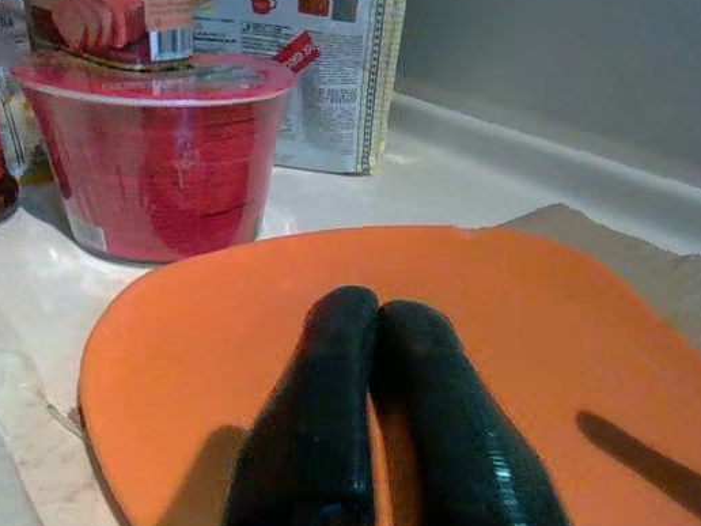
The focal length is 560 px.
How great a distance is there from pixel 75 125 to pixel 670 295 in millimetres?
302

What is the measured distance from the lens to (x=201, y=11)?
0.344 m

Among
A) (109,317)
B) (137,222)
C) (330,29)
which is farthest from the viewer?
(330,29)

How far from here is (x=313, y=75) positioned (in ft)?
1.181

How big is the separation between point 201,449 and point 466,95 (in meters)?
0.373

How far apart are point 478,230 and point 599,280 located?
6.4 centimetres

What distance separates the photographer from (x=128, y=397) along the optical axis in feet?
0.548

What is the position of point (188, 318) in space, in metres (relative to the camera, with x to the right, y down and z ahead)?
(-0.061, 0.021, 0.207)

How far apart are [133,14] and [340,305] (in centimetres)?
21.5

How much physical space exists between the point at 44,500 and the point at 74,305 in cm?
10.1

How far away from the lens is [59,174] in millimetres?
251

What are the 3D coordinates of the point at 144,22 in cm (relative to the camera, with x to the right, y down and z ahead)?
(-9.4, -11.0, 25.2)

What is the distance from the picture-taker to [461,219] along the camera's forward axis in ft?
1.183

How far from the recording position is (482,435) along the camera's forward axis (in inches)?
2.55

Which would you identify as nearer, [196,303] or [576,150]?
[196,303]

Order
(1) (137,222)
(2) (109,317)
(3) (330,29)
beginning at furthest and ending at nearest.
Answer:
(3) (330,29), (1) (137,222), (2) (109,317)

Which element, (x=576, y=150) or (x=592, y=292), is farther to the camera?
(x=576, y=150)

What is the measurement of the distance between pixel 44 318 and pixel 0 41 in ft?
0.555

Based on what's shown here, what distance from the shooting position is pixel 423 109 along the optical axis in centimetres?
47.4

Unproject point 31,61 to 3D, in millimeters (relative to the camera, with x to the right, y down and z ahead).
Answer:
(-146, -92, 249)

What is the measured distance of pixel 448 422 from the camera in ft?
0.218

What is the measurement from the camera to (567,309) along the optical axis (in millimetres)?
256
